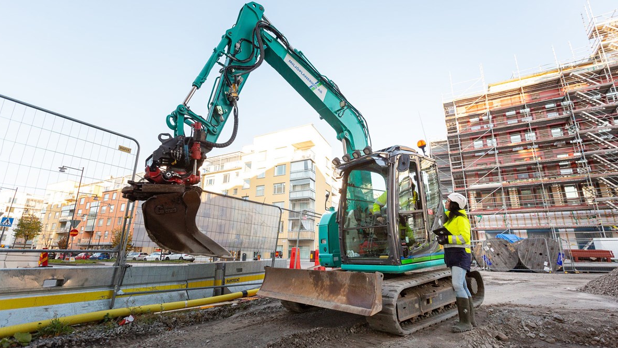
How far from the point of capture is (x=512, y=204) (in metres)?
24.3

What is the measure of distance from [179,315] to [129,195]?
1.93m

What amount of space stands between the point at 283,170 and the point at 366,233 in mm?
29901

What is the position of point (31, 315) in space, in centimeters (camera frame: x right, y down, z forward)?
(-319, 163, 344)

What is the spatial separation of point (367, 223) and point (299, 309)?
1.71 metres

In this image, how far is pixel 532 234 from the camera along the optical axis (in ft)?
75.5

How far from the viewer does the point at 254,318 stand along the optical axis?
448cm

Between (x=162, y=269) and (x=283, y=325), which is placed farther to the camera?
(x=162, y=269)

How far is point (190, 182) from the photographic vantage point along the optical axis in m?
3.86

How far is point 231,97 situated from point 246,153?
116 feet

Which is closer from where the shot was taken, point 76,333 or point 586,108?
point 76,333

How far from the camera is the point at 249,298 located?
577 cm

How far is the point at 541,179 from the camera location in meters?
22.8

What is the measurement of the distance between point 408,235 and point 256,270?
378 cm

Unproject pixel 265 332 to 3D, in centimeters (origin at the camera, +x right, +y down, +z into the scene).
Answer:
(-55, 198, 373)

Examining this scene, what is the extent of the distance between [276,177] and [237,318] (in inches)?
1179

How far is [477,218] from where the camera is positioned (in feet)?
79.7

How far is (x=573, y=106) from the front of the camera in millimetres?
24330

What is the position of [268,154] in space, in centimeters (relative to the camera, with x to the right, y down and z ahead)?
(-486, -235, 3589)

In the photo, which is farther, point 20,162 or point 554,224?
point 554,224

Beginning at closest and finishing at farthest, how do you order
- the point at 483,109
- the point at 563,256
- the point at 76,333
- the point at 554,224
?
the point at 76,333, the point at 563,256, the point at 554,224, the point at 483,109

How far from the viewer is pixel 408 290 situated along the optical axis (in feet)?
12.9

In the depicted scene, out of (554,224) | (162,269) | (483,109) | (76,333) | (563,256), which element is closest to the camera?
(76,333)
